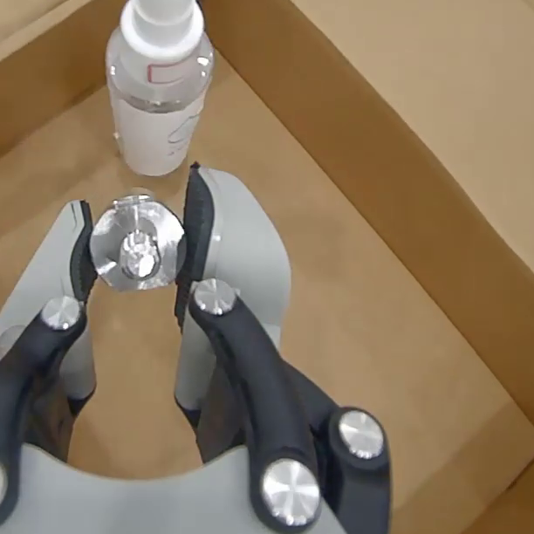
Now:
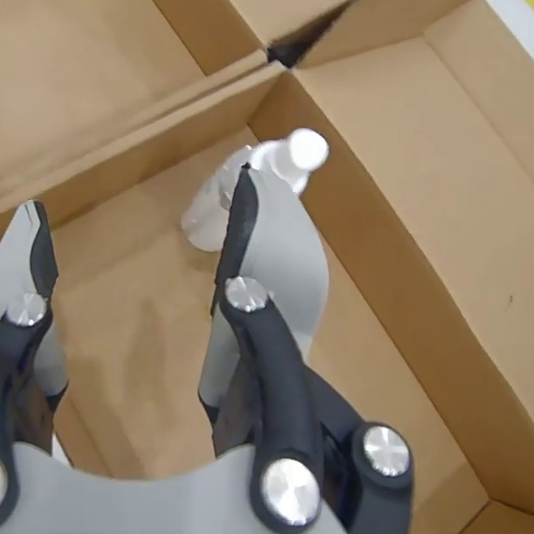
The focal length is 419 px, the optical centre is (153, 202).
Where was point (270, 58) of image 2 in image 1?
out of view
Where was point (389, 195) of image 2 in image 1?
[361, 64]
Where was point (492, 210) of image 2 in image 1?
[516, 81]
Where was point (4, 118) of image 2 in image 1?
out of view
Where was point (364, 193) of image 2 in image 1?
[331, 70]
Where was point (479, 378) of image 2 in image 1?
[512, 290]
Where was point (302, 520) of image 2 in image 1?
on the gripper
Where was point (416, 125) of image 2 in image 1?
out of view
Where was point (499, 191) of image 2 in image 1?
[525, 59]
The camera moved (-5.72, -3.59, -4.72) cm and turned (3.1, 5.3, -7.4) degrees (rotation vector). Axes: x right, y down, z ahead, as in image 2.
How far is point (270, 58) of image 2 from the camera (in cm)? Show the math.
Same point in image 1: out of view, so can't triangulate
Depth: about 25.8 cm
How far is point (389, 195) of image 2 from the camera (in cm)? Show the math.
Same point in image 1: (361, 64)
Lens distortion: too large to triangulate
Depth: about 24.1 cm
